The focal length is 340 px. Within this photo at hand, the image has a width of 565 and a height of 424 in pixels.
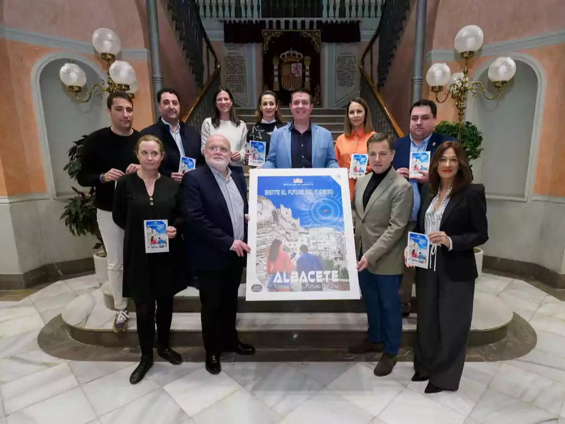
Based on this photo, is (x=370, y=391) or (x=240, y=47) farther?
(x=240, y=47)

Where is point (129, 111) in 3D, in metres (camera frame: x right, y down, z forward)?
(-1.11, -0.73, 2.49)

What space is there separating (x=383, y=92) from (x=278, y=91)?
3.06m

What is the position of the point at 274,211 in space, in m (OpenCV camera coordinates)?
(-0.05, 0.00, 2.19)

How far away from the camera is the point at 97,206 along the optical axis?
2606 millimetres

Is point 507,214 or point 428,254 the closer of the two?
point 428,254

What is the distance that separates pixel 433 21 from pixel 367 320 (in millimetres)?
4211

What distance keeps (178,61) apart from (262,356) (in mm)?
5047

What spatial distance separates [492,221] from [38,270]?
20.5ft

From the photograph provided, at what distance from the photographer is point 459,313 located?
213 centimetres

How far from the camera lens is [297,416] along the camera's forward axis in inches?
82.0

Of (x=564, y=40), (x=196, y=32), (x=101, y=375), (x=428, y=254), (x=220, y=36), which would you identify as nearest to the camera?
(x=428, y=254)

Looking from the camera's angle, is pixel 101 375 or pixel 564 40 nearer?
pixel 101 375

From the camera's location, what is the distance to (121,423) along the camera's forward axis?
207 centimetres

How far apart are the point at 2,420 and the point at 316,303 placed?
230cm

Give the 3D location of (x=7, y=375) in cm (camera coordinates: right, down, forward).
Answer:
(-207, 123, 259)

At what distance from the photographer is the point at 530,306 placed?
3.60 m

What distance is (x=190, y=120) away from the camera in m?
4.68

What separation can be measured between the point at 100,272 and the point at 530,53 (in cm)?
607

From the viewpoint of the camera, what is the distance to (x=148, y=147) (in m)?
2.19

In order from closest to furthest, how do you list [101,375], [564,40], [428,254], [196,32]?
[428,254]
[101,375]
[564,40]
[196,32]

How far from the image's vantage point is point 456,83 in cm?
429

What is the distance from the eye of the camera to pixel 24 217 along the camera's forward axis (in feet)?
14.2
